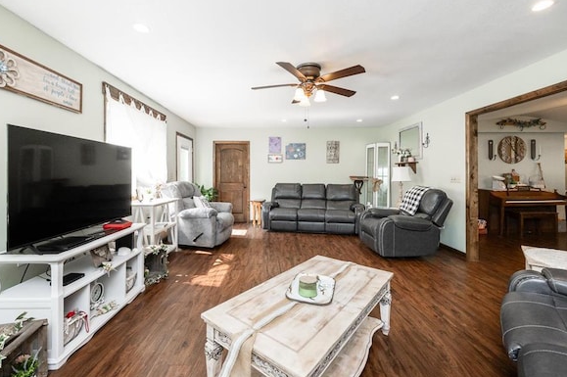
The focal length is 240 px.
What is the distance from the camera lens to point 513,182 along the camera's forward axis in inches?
197

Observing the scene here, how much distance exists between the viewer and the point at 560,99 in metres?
3.57

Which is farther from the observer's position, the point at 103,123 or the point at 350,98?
the point at 350,98

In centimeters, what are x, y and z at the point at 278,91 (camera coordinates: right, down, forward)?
(-7, -136, 332)

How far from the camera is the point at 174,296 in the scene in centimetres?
238

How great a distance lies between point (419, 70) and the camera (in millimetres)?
2657

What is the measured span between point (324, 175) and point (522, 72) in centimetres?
397

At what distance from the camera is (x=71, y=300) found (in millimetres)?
1755

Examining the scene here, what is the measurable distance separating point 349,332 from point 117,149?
245 cm

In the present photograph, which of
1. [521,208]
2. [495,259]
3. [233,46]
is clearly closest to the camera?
[233,46]

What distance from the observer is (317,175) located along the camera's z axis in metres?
6.10

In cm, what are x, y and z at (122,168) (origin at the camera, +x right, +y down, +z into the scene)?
(-158, -20, 237)

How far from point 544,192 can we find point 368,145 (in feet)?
11.7

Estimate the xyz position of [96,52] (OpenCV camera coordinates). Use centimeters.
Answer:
(-182, -133, 231)

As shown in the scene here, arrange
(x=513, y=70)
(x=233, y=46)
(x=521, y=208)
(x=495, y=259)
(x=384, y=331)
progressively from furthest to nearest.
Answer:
(x=521, y=208) > (x=495, y=259) > (x=513, y=70) > (x=233, y=46) > (x=384, y=331)

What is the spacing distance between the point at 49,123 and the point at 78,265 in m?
1.26

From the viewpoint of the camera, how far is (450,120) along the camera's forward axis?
3.69 m

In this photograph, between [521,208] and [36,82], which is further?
[521,208]

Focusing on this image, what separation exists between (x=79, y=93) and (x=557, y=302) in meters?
4.13

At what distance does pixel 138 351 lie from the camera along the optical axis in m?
1.65

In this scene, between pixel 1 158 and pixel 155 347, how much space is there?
5.74ft

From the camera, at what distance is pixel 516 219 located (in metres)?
4.88

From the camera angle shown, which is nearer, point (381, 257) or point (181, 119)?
point (381, 257)
